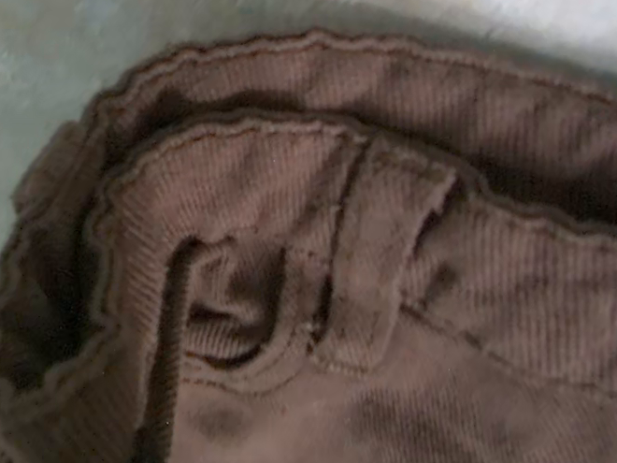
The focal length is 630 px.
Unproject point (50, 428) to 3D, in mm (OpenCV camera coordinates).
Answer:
(-33, 24, 80)

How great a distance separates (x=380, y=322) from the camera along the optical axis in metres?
0.14

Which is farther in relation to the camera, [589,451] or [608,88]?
[589,451]

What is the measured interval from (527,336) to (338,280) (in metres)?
0.03

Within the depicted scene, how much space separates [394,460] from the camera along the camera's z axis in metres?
0.16

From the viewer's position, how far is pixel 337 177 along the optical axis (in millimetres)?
125

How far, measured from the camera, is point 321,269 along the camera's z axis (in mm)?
137

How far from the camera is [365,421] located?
160mm

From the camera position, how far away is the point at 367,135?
0.12 m

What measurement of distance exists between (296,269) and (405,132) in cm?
3.4

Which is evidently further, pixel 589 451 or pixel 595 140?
pixel 589 451

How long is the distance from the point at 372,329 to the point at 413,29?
0.06 meters

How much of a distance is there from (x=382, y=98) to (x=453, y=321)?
0.136 feet

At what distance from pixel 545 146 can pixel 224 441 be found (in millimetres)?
99

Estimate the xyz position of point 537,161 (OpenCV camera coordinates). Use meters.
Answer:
(0.036, -0.012, 0.124)

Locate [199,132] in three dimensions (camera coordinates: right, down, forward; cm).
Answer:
(-2.0, -1.7, 12.0)

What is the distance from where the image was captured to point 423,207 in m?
0.12

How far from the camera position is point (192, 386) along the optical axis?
0.16 meters

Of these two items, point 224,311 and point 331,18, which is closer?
point 331,18

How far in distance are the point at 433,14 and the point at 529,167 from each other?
0.03 m

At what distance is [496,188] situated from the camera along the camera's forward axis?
0.416 feet
